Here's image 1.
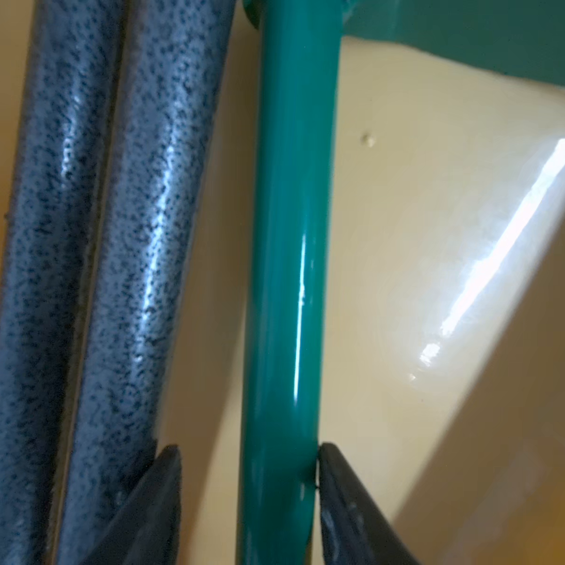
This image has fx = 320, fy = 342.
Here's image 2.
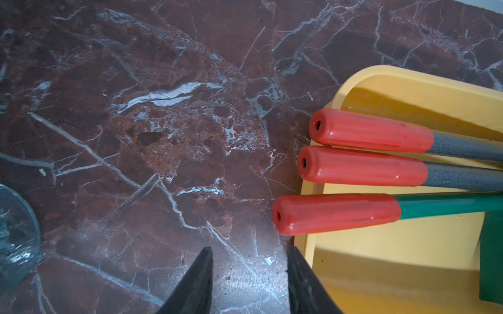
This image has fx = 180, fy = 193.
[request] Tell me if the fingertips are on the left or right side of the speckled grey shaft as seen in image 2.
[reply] left
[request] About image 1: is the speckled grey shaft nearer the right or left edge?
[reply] left
